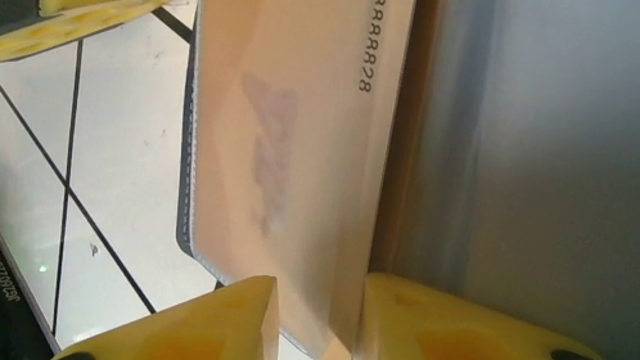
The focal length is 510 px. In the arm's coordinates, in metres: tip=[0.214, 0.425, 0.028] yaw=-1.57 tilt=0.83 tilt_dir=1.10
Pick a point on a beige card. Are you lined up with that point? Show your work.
Beige card: pixel (294, 57)
Where the gripper would land if it went straight down: (329, 295)
Error right in the picture ≈ -0.005 m
Error up in the picture ≈ 0.045 m
Picture right, in the arm's axes = (cos(yaw), sin(yaw)) = (cos(-1.57), sin(-1.57)) = (0.001, -1.000)
Picture up, in the arm's axes = (-sin(yaw), cos(yaw)) = (1.000, 0.001)
Move = error right * picture right + error up * picture up = -0.005 * (0.001, -1.000) + 0.045 * (1.000, 0.001) = (0.045, 0.005) m
Target = tip + move = (0.214, 0.425) + (0.045, 0.005) = (0.259, 0.430) m
Length of the move = sqrt(0.045^2 + 0.005^2) = 0.045 m
Lined up (within 0.02 m)? 0.045 >= 0.02, so no
